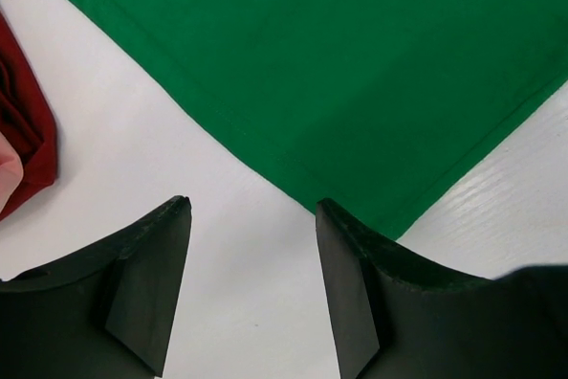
Say the dark red cloth at (1, 79) slides left. Does it end up farther from the gripper? -> Yes.
Would 2.2 in of travel straight ahead put the fingertips further forward than the dark red cloth at (1, 79)? -> No.
